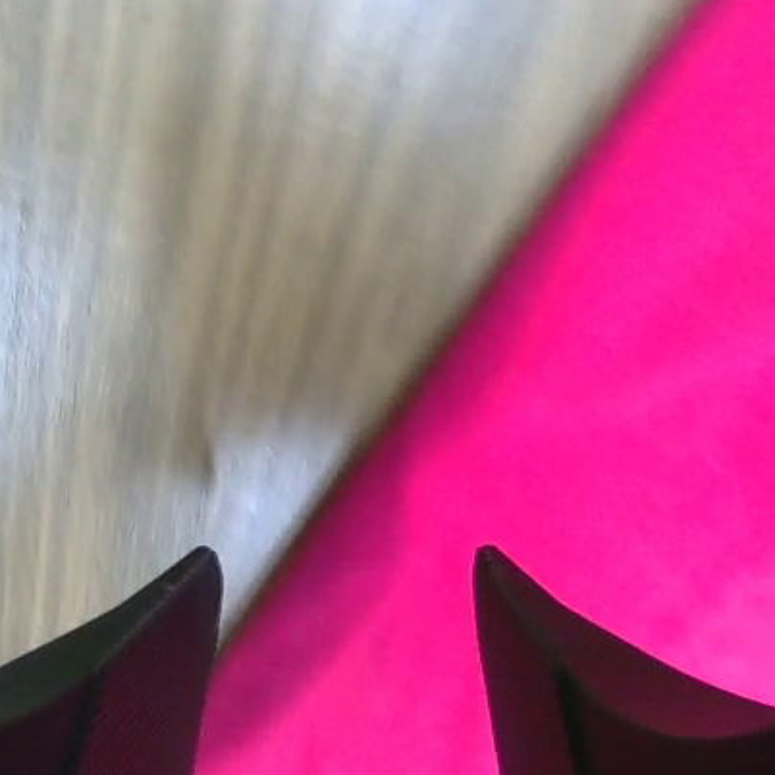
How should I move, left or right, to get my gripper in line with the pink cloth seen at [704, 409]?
Right
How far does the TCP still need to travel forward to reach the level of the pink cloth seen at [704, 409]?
0.037 metres
